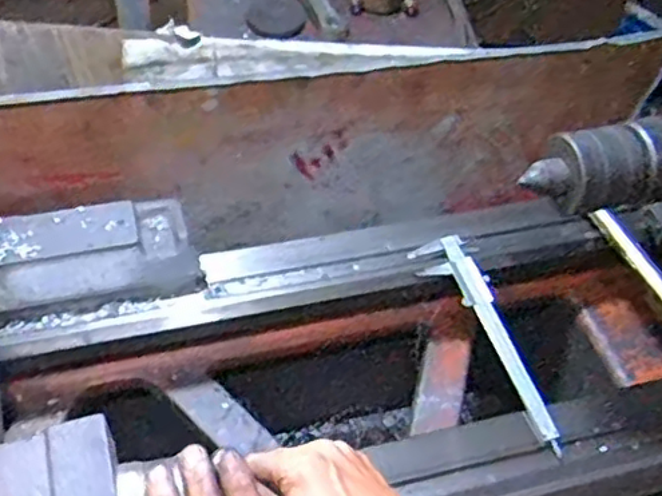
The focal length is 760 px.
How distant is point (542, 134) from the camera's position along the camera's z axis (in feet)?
4.195

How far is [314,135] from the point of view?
1.243 m

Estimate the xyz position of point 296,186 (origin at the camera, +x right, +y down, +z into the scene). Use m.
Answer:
(-0.061, -0.107, 1.331)

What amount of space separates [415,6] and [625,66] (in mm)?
388

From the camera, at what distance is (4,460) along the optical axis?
0.450 m

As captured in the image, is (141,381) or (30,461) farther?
(141,381)

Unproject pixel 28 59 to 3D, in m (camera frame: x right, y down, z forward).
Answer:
(-0.453, -0.282, 1.139)

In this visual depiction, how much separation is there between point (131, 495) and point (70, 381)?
0.320 metres

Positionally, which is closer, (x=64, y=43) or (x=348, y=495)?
(x=348, y=495)

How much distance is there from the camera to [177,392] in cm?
73.9

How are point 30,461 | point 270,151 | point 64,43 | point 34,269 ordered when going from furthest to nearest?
point 270,151, point 64,43, point 34,269, point 30,461

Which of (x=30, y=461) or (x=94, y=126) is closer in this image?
(x=30, y=461)

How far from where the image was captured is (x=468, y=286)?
745 millimetres

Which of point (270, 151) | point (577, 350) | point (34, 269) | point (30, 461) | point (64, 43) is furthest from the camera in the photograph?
point (270, 151)

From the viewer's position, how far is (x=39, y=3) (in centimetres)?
265.8

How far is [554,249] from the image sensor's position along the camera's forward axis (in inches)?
34.01

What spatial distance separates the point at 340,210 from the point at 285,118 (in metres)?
0.295

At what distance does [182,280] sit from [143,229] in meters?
0.064

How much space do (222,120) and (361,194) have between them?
0.355 metres

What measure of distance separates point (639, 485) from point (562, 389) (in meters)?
0.184

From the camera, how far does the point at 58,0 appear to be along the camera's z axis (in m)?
2.677

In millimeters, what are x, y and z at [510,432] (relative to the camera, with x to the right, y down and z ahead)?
(159, 164, 672)

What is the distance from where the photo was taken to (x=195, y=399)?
0.735 meters
